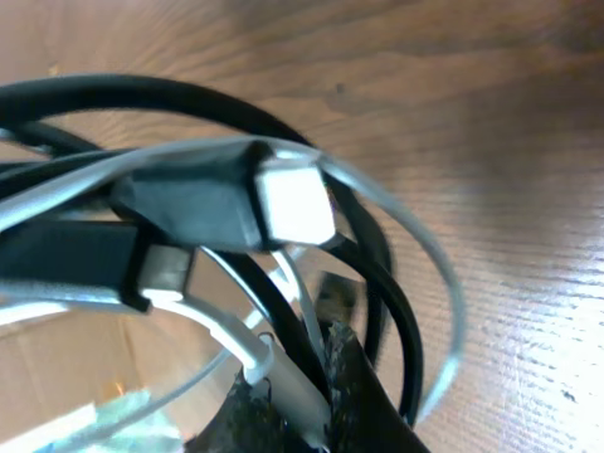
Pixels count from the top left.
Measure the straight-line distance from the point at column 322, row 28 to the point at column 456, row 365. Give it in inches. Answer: 5.7 inches
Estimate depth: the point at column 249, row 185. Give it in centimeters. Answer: 7.1 centimeters
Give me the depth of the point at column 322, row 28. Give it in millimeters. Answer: 168 millimeters
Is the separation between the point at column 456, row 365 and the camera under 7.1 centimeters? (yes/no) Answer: No
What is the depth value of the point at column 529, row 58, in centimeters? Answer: 11.0 centimeters
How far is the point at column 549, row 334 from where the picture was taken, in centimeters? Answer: 12.6 centimeters
